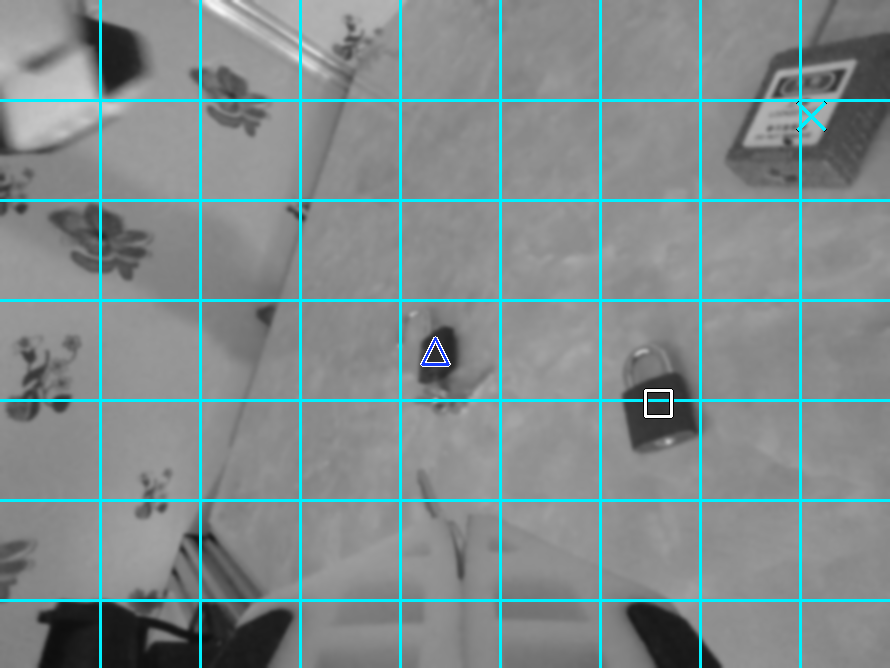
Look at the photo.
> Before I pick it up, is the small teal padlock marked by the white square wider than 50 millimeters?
No.
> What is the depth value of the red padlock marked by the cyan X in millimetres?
181 millimeters.
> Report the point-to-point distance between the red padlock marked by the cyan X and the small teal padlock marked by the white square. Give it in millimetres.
111 millimeters.
